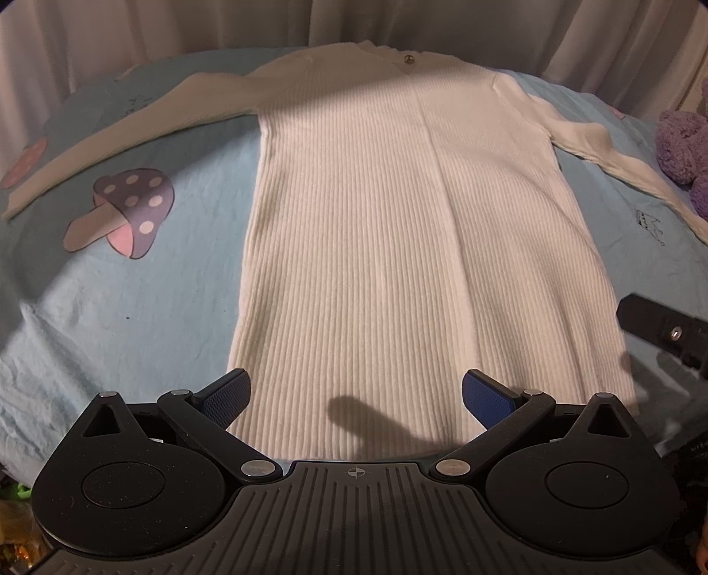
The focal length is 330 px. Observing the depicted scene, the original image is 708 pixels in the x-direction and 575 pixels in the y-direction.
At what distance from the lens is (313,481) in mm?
58

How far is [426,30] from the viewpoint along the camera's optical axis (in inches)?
19.32

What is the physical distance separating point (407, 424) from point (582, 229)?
240 mm

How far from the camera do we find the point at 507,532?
4.2 cm

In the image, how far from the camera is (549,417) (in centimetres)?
8.1

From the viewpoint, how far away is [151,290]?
0.662 feet

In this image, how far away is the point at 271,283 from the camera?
0.199m

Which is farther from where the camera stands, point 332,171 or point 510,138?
point 510,138

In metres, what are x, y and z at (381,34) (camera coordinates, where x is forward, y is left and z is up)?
(0.506, -0.045, 0.505)

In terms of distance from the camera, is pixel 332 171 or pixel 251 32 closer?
pixel 332 171

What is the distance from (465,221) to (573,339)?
11.8 cm

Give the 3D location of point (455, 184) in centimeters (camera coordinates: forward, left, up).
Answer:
(26.3, -8.1, 9.2)

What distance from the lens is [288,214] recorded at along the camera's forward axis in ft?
0.758

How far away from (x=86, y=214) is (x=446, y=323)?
0.334 m

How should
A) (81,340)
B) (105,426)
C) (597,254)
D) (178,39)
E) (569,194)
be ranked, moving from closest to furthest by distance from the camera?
(105,426), (81,340), (597,254), (569,194), (178,39)

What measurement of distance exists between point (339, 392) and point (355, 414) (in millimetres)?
14

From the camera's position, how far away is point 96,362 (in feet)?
0.561

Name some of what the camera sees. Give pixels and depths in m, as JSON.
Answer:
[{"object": "light blue sheet", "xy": [133, 319], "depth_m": 0.190}]
